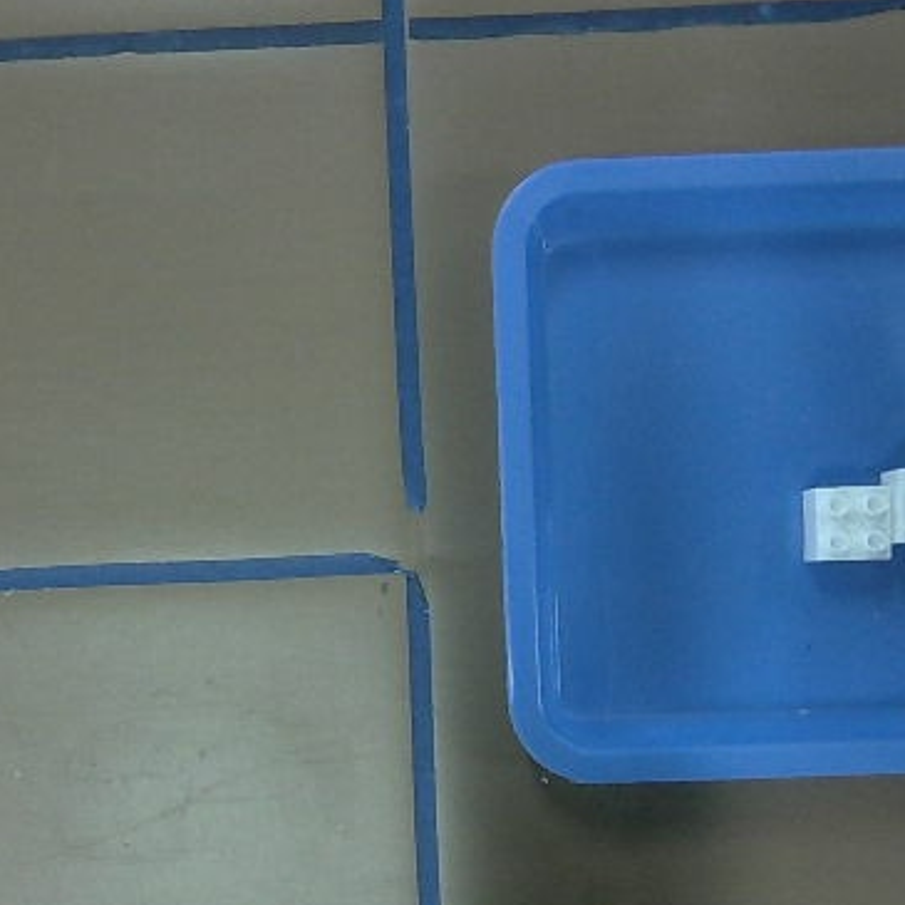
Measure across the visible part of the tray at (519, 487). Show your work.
Real span ≈ 26.4 cm
Opposite edges: (837, 152), (860, 774)
Span in the image = √((860 − 837)² + (774 − 152)²) = 622 px
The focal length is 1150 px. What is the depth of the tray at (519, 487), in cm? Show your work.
Depth = focal length × real span / span in the image = 1150 × 26.4 / 622 = 48.8 cm
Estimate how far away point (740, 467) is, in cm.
51.8
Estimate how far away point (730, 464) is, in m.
0.518
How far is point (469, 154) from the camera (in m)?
0.521
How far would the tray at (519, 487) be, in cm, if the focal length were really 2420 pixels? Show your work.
Depth = focal length × real span / span in the image = 2420 × 26.4 / 622 = 102.7 cm
